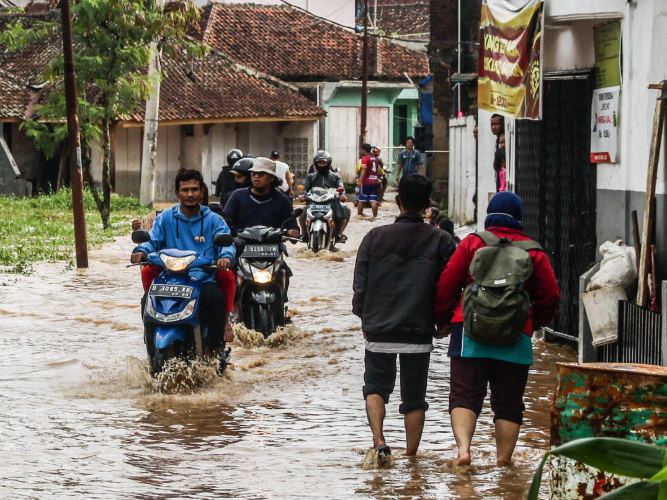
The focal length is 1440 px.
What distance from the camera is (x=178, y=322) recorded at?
1111cm

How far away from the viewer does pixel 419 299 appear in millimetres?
8919

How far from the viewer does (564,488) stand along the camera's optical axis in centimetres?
665

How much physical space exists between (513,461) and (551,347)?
5.47m

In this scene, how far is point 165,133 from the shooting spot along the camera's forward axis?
42365 mm

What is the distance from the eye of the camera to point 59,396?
1167cm

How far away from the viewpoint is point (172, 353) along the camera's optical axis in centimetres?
1143

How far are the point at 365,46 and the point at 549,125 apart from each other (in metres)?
27.5

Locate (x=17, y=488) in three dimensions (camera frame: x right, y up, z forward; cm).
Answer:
(-183, -139, 828)

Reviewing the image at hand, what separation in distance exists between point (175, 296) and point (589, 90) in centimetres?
508

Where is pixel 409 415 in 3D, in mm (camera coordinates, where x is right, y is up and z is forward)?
(466, -1036, 9230)

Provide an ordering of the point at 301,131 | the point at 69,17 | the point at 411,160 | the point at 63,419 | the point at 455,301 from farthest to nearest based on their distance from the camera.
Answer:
the point at 301,131, the point at 411,160, the point at 69,17, the point at 63,419, the point at 455,301

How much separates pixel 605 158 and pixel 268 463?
5.12 metres

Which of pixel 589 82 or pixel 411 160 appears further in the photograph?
pixel 411 160

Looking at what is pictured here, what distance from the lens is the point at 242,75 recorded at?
44699 mm

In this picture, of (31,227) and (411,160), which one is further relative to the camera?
(411,160)

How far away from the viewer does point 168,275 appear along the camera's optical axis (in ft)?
36.3

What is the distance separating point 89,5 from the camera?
34.5 meters

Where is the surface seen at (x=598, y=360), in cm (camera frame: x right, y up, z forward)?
(203, -84, 1147)

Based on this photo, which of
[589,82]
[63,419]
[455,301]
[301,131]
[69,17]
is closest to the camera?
[455,301]

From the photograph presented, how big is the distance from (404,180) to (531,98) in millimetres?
5424

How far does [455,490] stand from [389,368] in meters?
0.90
